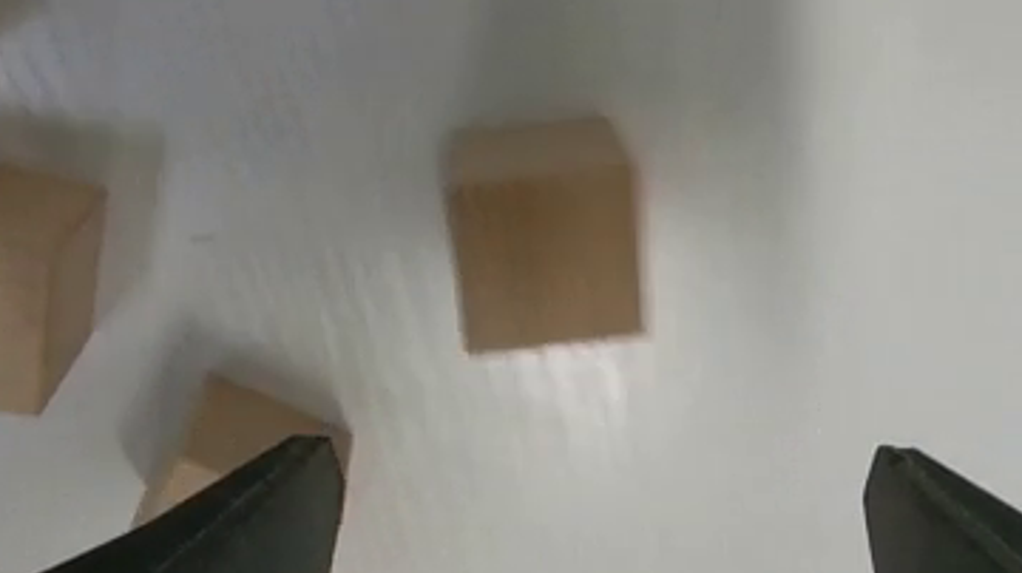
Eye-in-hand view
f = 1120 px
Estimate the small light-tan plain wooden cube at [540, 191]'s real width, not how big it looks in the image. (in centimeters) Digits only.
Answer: 2.8
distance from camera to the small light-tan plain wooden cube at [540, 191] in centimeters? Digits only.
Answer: 16.9
